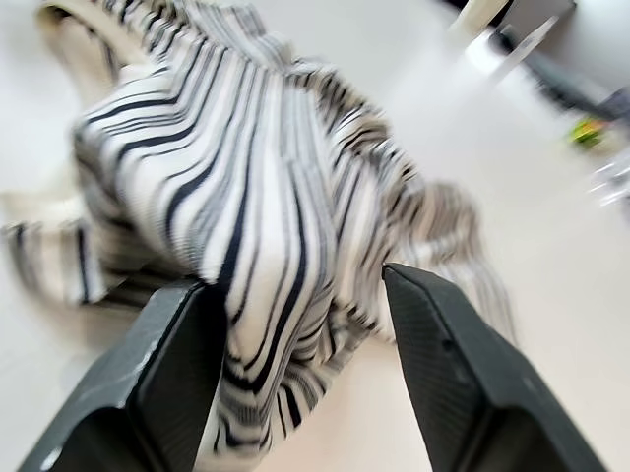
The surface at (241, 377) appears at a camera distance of 7.9 cm.
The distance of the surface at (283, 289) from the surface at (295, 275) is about 0.5 cm.
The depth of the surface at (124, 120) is 9.7 cm.
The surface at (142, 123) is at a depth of 10.0 cm.
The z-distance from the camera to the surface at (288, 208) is 9.4 cm.
